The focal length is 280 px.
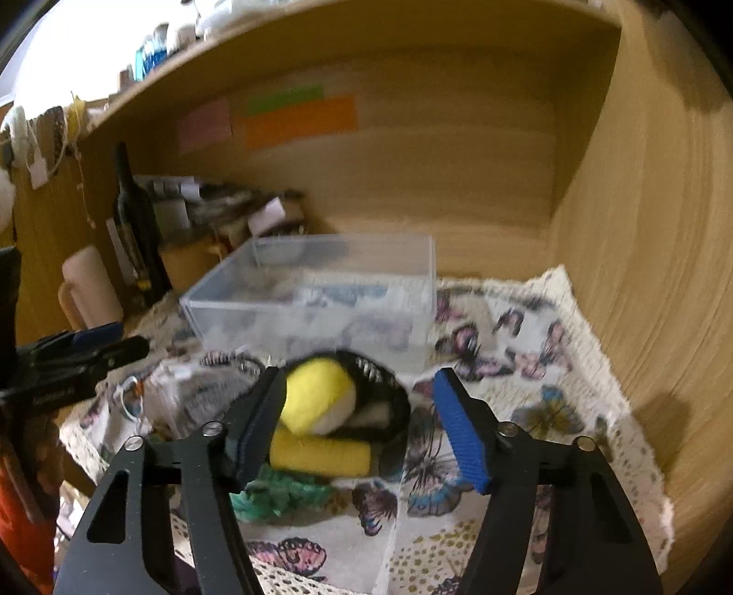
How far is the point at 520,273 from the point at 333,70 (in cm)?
46.2

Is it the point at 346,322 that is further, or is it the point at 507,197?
the point at 507,197

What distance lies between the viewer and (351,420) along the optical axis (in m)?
0.17

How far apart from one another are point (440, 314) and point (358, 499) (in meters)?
0.22

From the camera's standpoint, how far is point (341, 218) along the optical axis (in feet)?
1.57

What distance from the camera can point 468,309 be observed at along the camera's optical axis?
1.047 feet

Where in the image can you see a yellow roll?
[319, 453]

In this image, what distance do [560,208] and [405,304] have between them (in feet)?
0.94

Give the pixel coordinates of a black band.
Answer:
(389, 394)

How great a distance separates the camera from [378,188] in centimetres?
43.7

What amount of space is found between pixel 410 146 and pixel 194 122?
420mm

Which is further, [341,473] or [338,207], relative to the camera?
[338,207]

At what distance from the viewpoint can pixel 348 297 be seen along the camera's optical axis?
0.37 meters

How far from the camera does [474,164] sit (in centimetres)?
38.1

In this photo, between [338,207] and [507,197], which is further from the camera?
[338,207]

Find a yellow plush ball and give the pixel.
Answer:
[315, 398]

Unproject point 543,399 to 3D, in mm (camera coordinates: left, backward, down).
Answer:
(-143, -187, 81)

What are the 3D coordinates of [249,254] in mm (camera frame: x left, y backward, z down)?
(165, -374, -61)

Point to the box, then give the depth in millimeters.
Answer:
(315, 293), 383 millimeters

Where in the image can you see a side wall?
[642,228]

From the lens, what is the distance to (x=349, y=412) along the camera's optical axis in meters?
0.15

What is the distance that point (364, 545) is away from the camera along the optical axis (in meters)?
0.12

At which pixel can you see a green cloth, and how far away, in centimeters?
(279, 495), 12.1 centimeters
